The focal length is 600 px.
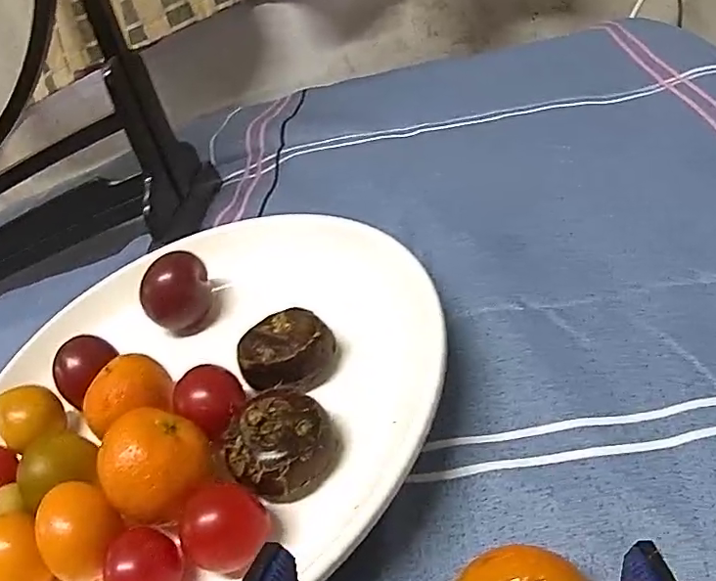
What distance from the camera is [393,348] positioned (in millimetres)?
242

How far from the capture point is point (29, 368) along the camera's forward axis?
30.9 cm

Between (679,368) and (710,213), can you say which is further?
(710,213)

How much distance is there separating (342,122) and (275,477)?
37.6 cm

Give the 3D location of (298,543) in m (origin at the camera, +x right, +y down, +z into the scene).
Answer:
(-0.022, 0.084, 0.190)

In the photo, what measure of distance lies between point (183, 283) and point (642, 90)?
353 mm

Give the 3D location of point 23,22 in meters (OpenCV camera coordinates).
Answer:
(-0.602, -0.493, 0.873)

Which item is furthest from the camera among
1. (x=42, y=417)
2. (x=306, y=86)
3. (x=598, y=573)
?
(x=306, y=86)

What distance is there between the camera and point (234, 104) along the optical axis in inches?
43.13

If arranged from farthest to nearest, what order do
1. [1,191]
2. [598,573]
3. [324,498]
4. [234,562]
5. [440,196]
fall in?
1. [1,191]
2. [440,196]
3. [324,498]
4. [234,562]
5. [598,573]

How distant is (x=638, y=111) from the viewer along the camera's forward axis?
38.3cm

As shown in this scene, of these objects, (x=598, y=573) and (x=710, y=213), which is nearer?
(x=598, y=573)

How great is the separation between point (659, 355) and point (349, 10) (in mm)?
949

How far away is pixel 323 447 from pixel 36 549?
124 mm

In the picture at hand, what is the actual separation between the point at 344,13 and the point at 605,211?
0.845 metres

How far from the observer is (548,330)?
0.799 ft

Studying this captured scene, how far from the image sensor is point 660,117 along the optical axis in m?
0.364

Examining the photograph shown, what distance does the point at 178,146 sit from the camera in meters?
0.447

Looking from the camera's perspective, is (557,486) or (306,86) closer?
(557,486)

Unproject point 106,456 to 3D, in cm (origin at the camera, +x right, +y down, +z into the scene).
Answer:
(-9.3, 5.5, 19.9)

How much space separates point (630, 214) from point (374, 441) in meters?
0.183

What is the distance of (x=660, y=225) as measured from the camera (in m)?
0.276

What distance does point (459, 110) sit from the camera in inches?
18.45
